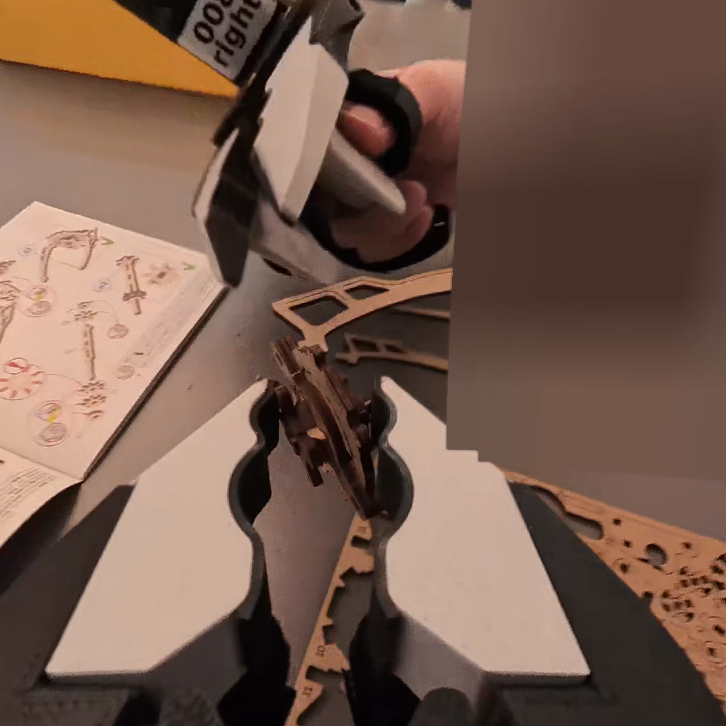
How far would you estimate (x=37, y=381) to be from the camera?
0.226 m

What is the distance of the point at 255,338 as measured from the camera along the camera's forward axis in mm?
265

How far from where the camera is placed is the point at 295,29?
21.3 cm

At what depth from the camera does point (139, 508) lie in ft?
0.274

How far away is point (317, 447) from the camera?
125 millimetres

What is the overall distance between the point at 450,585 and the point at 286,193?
0.346 ft

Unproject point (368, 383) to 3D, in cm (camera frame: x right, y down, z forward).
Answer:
(0.1, 1.3, 25.4)

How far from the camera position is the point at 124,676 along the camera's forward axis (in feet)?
0.186

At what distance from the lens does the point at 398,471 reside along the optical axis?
3.84 inches

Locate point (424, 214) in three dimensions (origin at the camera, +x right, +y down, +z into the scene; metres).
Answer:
(0.026, -0.065, 0.241)

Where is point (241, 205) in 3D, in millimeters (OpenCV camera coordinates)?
(-42, -51, 174)

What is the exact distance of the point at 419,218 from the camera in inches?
9.45

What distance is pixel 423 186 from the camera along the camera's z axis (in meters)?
0.246
